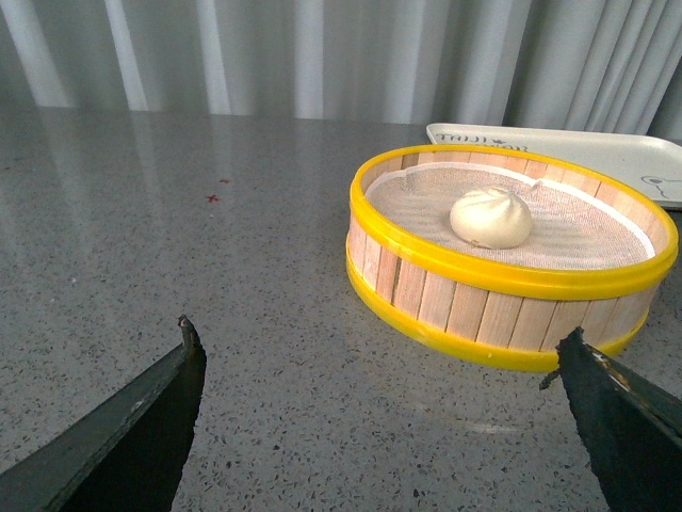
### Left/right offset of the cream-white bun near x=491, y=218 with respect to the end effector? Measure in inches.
3.9 in right.

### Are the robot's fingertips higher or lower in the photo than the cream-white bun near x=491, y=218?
The robot's fingertips are lower in the photo.

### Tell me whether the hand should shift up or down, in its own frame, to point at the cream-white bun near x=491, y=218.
Move down.

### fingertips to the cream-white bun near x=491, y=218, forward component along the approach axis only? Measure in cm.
19.7 cm ahead.

